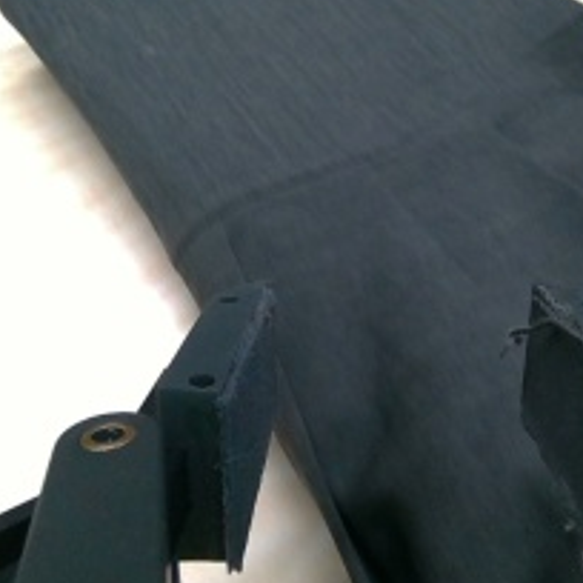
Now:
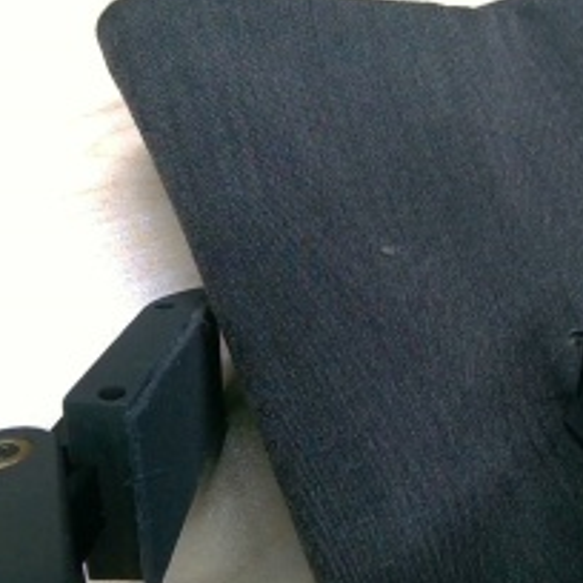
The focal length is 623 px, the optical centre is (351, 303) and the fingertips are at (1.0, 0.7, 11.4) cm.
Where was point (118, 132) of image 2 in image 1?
[16, 53]
